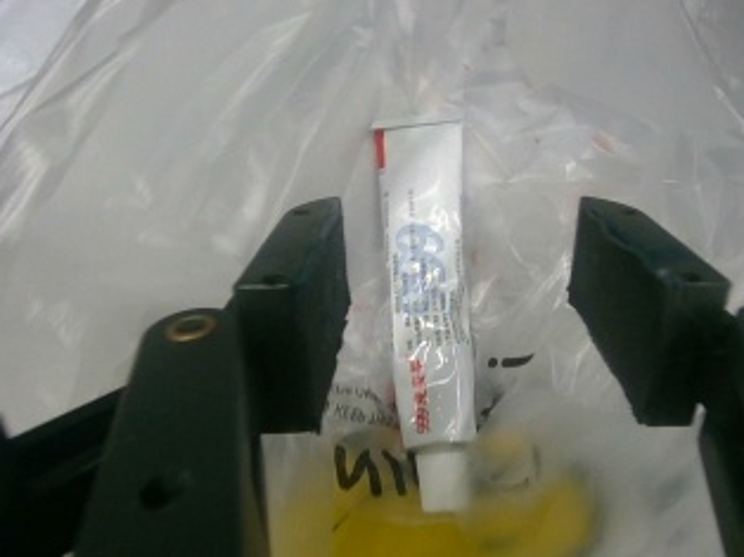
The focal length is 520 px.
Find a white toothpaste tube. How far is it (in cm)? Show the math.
Location: (418, 145)
Opposite edges: (417, 123), (437, 511)
Size in pixels = √((437 - 417)² + (511 - 123)²) = 389 px
True size ≈ 13.0 cm
Depth = focal length × true size / size in pixels = 520 × 13.0 / 389 = 17.4 cm
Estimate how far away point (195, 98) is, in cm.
19.4
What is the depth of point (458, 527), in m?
0.149
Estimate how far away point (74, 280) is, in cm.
17.6
